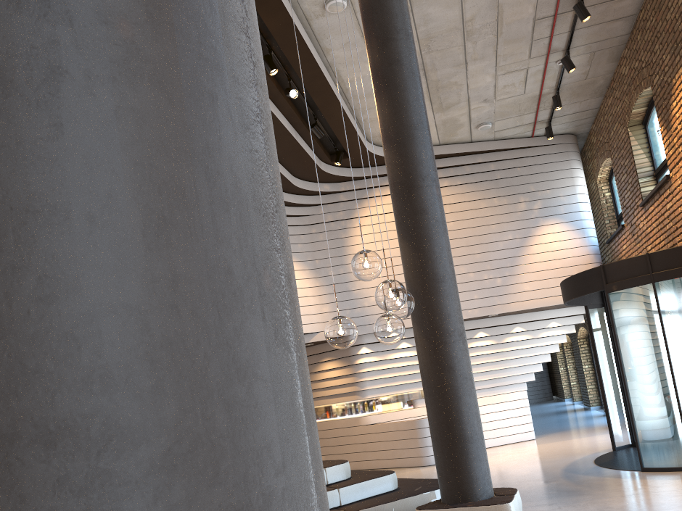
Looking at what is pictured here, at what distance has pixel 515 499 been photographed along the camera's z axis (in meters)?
4.21

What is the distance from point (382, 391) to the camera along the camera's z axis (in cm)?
1300

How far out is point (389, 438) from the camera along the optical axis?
40.9 ft

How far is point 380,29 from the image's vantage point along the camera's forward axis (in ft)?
16.5

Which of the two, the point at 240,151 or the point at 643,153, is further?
the point at 643,153

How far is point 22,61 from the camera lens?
0.26m

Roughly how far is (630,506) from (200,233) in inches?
285

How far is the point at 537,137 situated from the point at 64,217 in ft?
45.3

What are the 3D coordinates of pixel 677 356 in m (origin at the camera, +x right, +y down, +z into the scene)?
(4.21, 1.27, 7.90)

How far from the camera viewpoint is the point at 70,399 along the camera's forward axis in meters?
0.23

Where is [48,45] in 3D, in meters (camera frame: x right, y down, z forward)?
(-0.12, -0.08, 0.27)

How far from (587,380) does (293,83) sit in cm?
1434

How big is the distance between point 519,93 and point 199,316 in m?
11.6

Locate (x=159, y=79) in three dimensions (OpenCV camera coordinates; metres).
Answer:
(-0.08, -0.08, 0.30)

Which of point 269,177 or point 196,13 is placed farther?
point 269,177

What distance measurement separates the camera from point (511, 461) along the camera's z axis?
10.9 meters

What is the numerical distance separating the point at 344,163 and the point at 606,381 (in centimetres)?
616

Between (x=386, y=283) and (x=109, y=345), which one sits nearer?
(x=109, y=345)

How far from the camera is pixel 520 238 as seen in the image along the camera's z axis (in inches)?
509

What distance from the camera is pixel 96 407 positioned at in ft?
0.78

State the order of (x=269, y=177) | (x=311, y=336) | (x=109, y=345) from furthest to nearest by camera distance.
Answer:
(x=311, y=336) → (x=269, y=177) → (x=109, y=345)

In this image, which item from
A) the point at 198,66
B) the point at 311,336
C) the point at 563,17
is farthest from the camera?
the point at 311,336

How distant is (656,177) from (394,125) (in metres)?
7.19
